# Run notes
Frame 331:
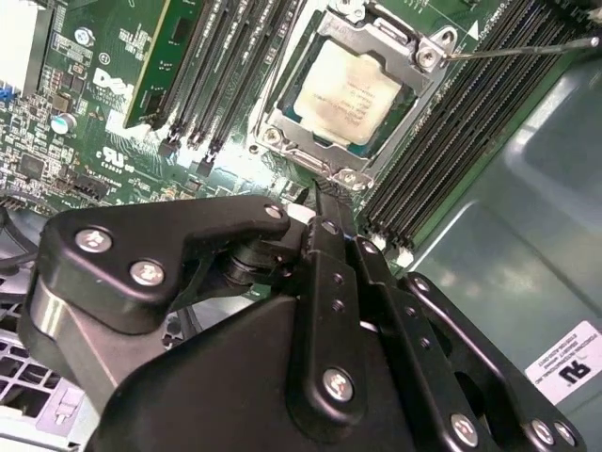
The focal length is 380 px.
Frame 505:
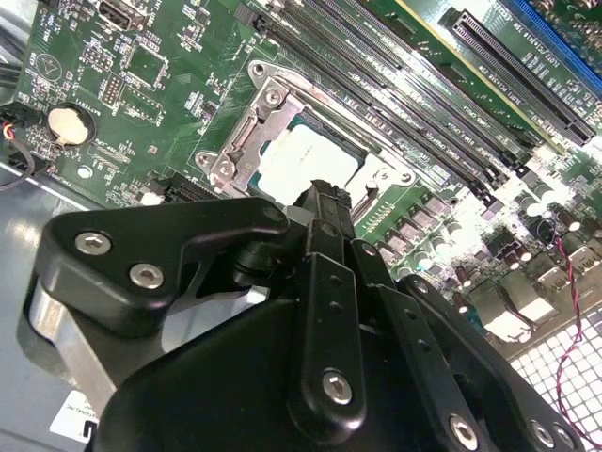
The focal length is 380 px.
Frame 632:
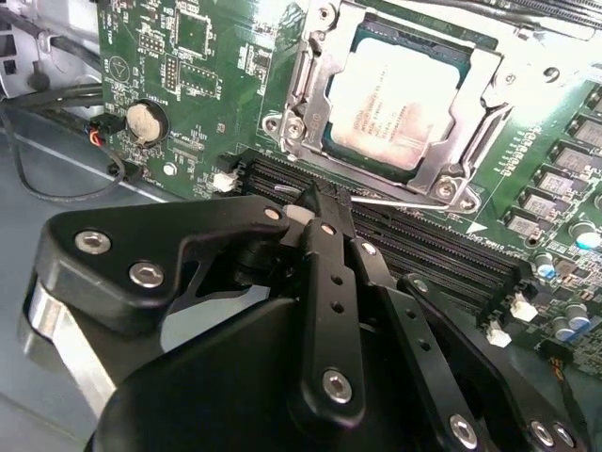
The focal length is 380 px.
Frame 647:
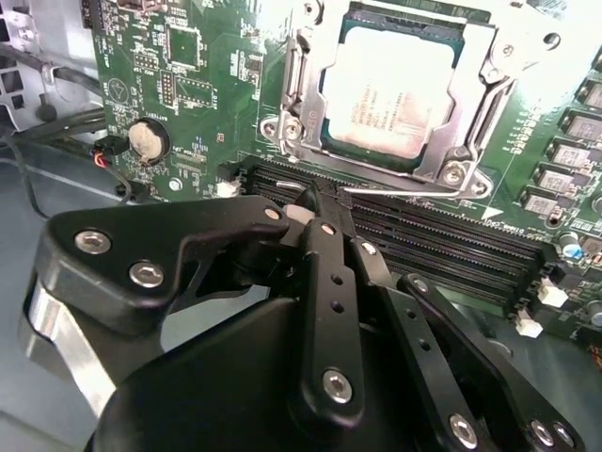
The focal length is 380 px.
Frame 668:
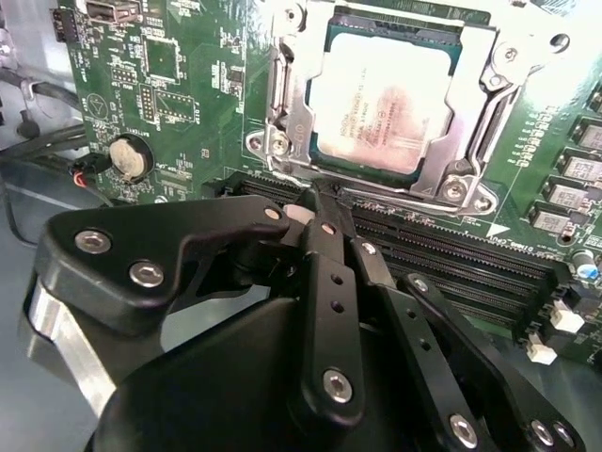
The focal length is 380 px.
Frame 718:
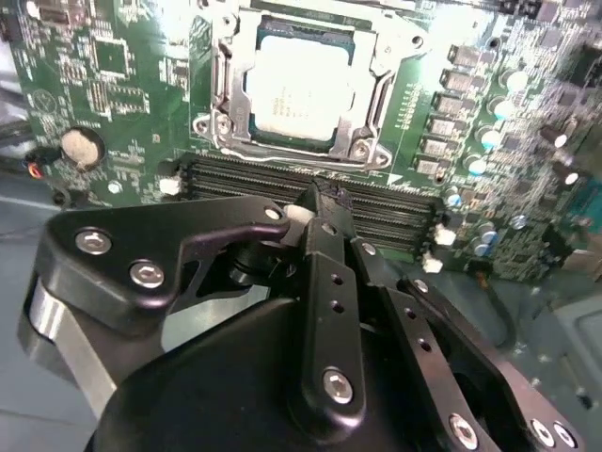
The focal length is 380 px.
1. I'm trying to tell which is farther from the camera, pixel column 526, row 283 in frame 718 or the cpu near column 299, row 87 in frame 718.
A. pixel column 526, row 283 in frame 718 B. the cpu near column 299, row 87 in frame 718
A.
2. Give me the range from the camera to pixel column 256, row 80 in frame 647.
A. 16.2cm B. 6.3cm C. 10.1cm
A.
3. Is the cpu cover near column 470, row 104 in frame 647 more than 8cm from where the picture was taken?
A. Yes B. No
A.
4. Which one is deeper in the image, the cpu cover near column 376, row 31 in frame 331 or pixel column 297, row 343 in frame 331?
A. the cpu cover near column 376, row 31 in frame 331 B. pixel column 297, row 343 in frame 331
A.
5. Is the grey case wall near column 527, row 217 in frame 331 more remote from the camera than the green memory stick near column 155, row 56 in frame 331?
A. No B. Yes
B.
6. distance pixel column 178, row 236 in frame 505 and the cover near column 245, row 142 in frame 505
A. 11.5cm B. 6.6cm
A.
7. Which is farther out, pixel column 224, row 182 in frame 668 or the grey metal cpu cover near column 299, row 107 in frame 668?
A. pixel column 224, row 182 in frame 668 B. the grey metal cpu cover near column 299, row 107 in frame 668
A.
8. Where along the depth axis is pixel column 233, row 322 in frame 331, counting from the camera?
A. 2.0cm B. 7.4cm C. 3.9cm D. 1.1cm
B.
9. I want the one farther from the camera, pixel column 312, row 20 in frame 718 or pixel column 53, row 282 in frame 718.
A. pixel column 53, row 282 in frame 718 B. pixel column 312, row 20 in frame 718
B.
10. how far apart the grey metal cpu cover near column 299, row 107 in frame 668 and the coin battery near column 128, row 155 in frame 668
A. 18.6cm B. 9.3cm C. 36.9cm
B.
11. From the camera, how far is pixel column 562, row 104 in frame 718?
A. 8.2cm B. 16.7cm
B.
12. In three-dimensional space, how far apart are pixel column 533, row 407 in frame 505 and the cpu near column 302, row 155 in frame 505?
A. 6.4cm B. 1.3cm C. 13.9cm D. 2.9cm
C.
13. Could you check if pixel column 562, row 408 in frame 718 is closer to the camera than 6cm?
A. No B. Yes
A.
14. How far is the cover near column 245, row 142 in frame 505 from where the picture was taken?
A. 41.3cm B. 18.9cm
B.
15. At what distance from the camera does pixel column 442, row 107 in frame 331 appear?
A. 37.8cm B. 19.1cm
B.
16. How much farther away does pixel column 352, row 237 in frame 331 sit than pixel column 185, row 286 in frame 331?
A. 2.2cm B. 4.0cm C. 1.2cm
B.
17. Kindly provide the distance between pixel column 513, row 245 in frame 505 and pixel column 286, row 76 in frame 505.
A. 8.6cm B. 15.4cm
B.
